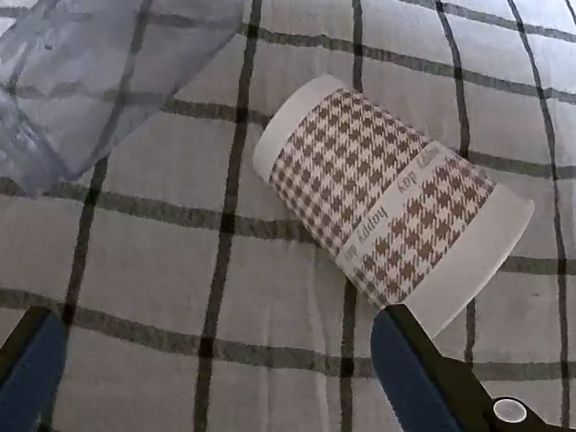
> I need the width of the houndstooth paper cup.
56 mm
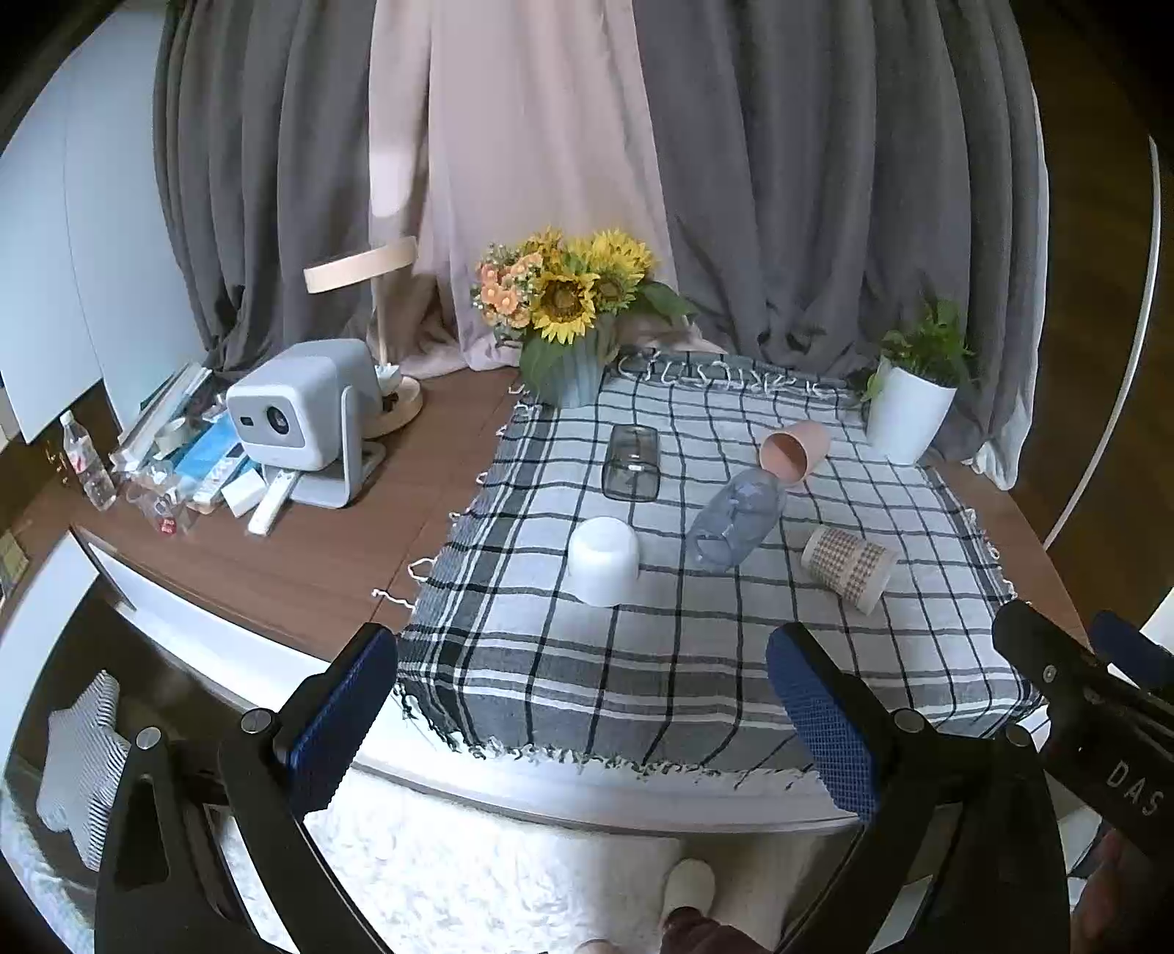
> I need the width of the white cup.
63 mm
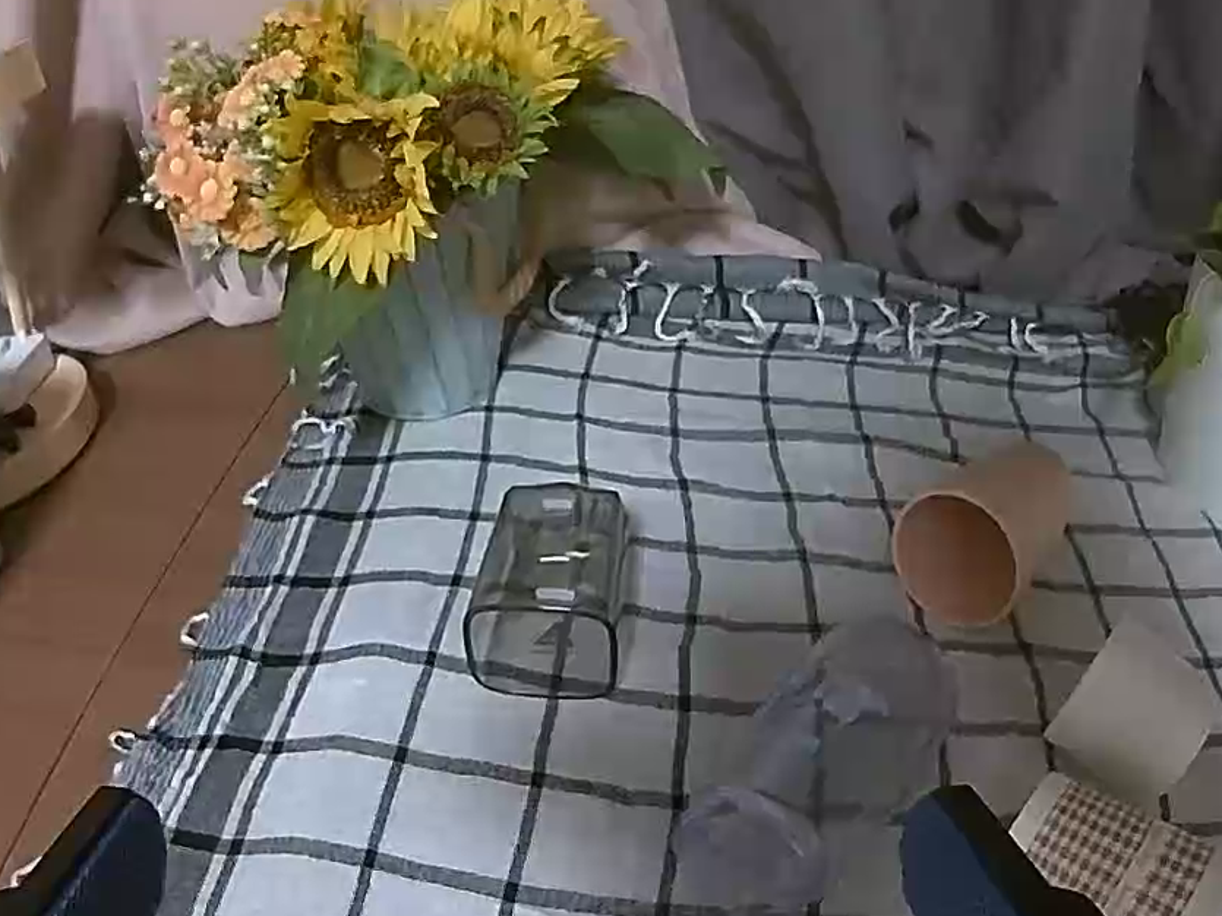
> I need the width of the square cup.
69 mm
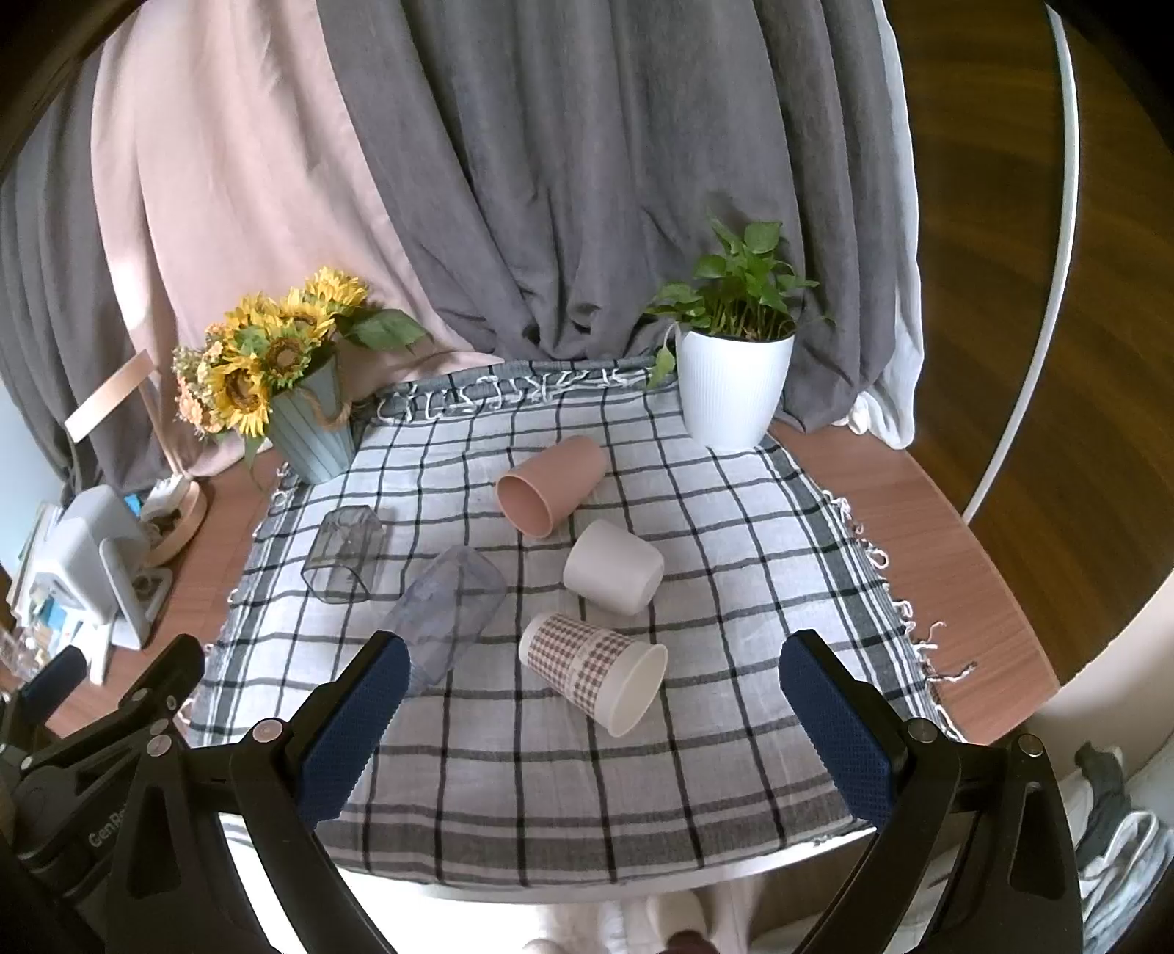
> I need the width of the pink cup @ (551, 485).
66 mm
